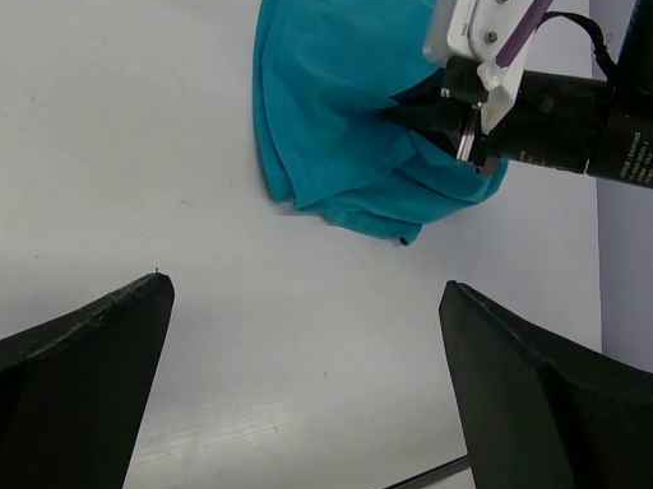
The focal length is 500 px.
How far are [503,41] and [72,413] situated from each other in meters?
0.23

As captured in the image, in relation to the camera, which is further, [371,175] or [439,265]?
[439,265]

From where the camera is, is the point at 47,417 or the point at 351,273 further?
the point at 351,273

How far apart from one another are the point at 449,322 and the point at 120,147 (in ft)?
0.81

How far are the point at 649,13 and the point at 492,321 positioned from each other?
0.22m

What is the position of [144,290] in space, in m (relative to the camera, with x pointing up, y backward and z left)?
(-0.012, -0.132, 0.048)

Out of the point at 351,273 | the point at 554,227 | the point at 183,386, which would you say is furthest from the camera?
the point at 554,227

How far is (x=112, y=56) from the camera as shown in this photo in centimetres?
30.5

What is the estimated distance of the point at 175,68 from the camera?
1.088ft

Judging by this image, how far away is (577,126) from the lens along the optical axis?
28.6 centimetres

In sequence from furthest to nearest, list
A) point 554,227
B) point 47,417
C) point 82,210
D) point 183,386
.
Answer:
1. point 554,227
2. point 183,386
3. point 82,210
4. point 47,417

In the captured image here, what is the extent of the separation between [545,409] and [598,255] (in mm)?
778

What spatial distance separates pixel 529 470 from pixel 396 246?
382 millimetres

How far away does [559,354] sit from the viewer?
0.292 ft

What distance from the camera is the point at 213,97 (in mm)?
349

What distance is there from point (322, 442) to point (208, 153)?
24.2 cm

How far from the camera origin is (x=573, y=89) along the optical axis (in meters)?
0.29

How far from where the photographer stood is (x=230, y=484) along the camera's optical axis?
0.35 metres

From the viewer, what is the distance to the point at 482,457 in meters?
0.11

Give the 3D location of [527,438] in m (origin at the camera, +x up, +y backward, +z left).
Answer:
(-0.034, -0.087, -0.035)

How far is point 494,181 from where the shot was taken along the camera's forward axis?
0.51m

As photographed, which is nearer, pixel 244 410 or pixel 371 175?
pixel 244 410

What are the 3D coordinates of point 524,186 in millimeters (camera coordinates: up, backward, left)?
(72, -622, -247)
